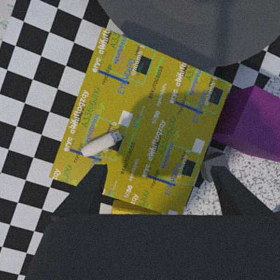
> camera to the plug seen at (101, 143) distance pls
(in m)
About 0.15 metres
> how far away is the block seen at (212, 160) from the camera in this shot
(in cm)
About 22 centimetres
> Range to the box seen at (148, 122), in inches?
About 6 inches
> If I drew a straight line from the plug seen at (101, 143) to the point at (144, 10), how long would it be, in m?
About 0.17 metres
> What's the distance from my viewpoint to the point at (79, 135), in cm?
About 16 centimetres
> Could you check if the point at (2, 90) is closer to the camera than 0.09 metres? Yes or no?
No
